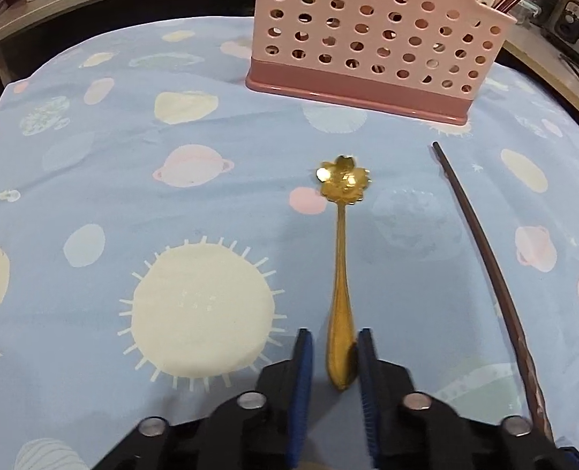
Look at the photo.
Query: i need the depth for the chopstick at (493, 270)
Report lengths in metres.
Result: approx. 0.151 meters
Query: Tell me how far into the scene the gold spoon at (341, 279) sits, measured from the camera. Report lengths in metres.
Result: approx. 0.143 meters
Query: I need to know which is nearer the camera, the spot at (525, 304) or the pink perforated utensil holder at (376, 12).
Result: the spot at (525, 304)
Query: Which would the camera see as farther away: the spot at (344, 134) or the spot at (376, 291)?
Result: the spot at (344, 134)
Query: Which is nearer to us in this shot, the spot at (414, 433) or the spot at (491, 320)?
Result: the spot at (414, 433)
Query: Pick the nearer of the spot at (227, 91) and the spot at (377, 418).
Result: the spot at (377, 418)
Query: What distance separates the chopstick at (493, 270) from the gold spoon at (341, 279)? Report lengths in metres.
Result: approx. 0.086 meters
